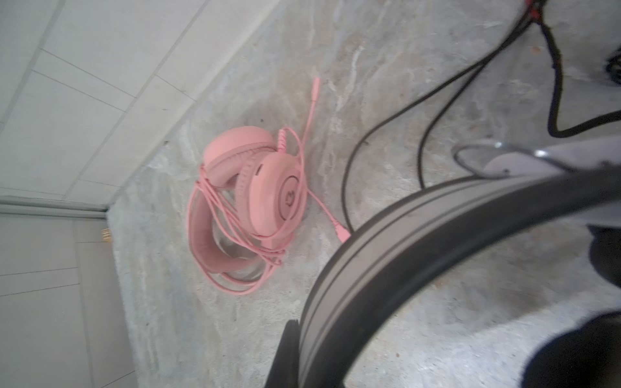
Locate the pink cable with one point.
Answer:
(250, 246)

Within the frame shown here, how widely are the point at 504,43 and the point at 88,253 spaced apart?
0.83m

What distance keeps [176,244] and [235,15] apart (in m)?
0.40

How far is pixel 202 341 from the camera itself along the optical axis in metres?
0.37

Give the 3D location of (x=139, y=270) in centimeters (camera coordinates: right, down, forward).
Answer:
(-34.7, 12.9, 46.9)

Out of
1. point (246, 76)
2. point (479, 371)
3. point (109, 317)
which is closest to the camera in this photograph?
point (479, 371)

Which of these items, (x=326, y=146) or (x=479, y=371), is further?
(x=326, y=146)

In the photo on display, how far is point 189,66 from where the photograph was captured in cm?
40.8

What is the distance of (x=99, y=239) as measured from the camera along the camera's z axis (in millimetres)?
563

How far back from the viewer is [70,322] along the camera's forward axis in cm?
45.0

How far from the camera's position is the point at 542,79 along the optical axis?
0.21 m

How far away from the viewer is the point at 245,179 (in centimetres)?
23.1

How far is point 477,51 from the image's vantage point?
23.6 cm

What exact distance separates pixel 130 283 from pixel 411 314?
554 millimetres

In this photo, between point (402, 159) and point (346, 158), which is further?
point (346, 158)

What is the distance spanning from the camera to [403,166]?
0.26 m

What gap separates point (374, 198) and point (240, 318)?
0.26 meters

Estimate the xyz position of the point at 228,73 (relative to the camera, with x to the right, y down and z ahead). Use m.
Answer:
(-0.134, -0.232, 0.405)
